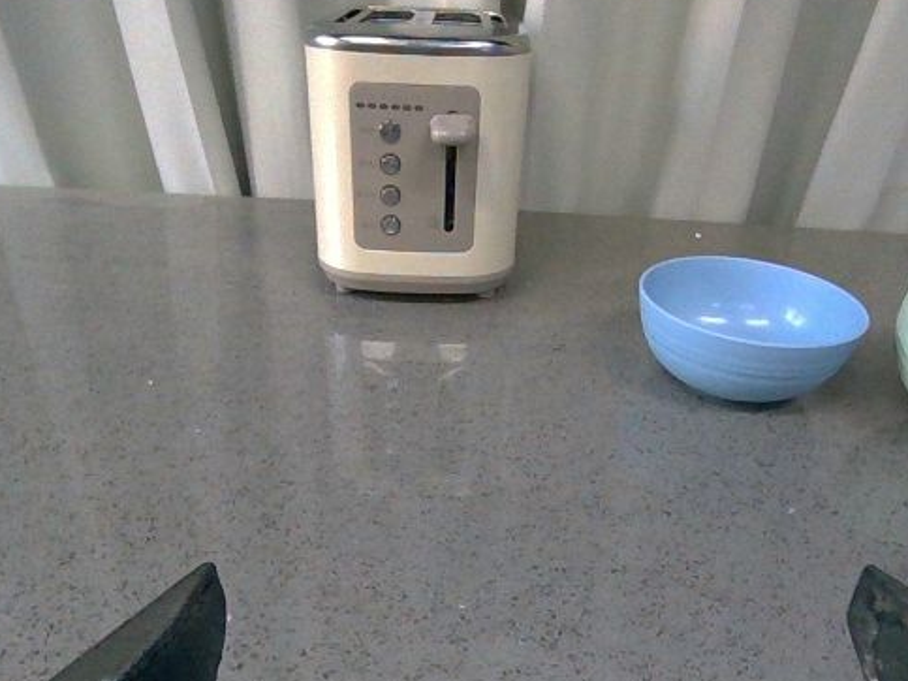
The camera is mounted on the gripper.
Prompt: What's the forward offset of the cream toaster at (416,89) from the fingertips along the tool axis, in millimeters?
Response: 444 millimeters

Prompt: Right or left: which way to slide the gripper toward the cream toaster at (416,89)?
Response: left

